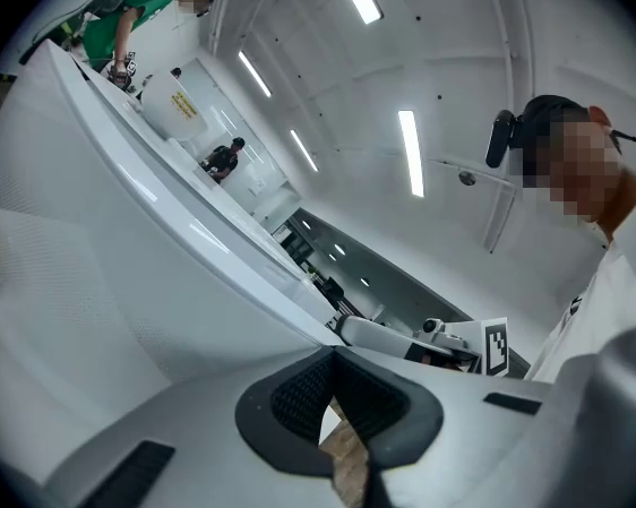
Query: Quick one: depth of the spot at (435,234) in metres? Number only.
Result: 3.04
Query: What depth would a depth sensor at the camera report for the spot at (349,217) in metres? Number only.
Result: 4.43
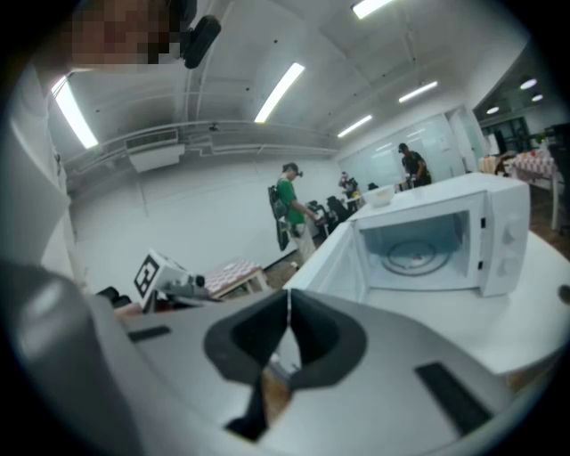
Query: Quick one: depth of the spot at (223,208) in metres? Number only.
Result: 2.77
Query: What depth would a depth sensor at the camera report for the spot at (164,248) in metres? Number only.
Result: 1.99
